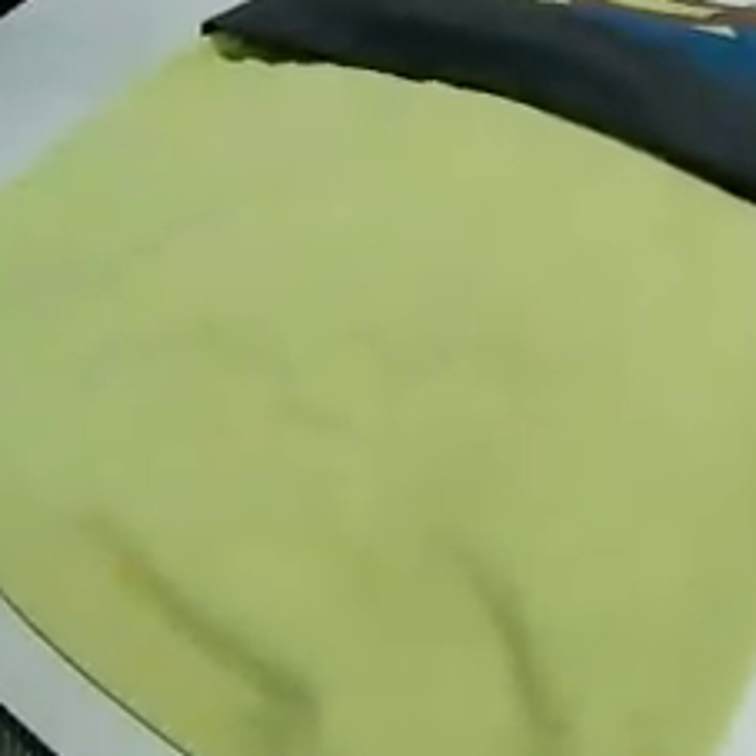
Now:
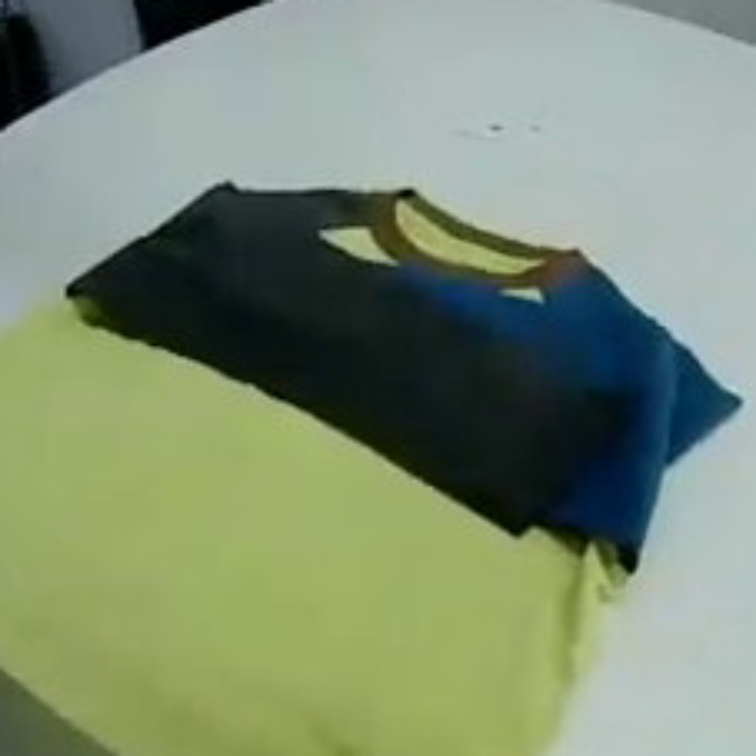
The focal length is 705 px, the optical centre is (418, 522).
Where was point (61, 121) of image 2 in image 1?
out of view
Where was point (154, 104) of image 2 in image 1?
out of view
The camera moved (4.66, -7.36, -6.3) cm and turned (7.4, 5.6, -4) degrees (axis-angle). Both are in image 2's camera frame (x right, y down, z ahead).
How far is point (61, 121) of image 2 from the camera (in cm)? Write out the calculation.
In image 1: out of view, so can't triangulate
Depth ≈ 54.9 cm
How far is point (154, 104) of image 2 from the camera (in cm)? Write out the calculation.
In image 1: out of view, so can't triangulate
Depth ≈ 55.3 cm
